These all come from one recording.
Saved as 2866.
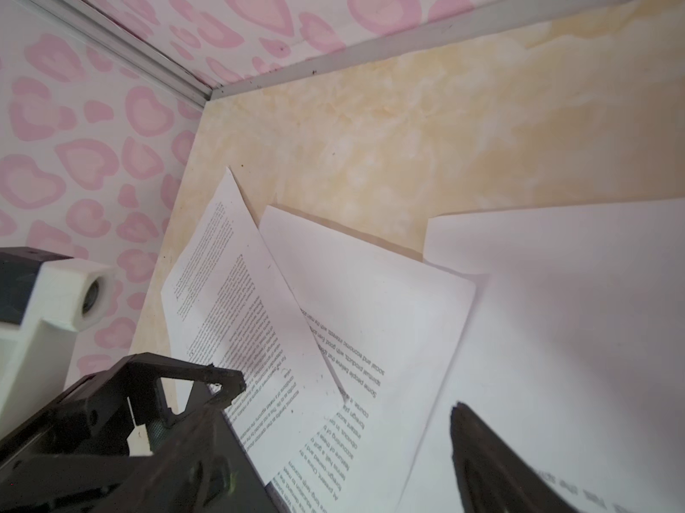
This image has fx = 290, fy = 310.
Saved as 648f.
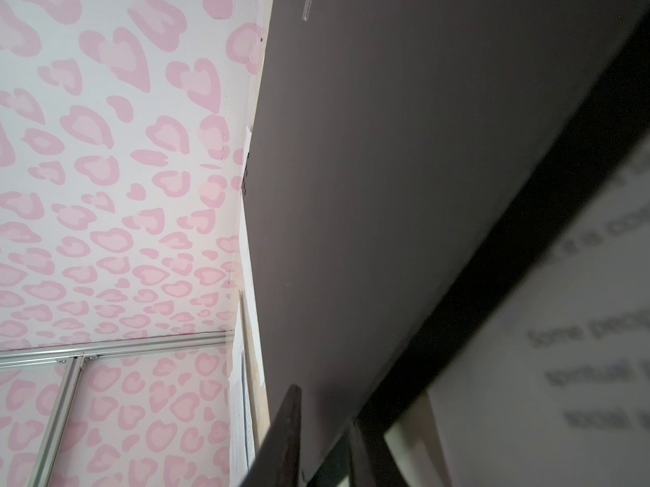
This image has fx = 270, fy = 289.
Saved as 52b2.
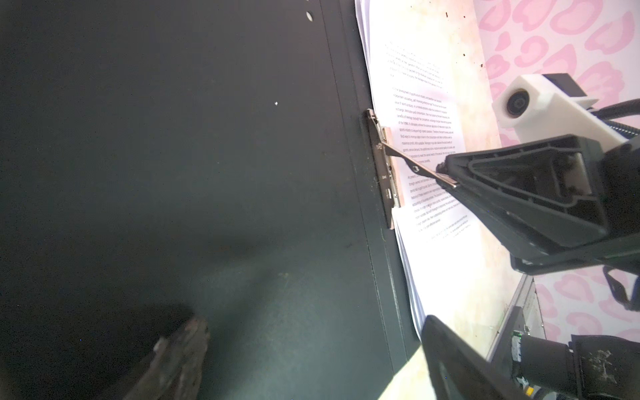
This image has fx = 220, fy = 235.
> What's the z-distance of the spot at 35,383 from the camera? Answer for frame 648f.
27.1 inches
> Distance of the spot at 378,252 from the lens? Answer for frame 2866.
7.2 inches
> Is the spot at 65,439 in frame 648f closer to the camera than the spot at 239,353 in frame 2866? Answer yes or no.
No
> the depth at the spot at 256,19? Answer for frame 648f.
14.5 inches
